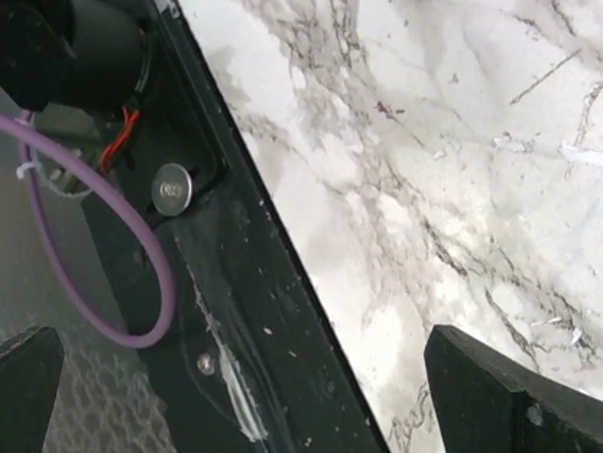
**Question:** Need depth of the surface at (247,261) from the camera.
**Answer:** 13.3 inches

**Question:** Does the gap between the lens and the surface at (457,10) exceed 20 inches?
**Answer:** No

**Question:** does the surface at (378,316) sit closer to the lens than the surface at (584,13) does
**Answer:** No

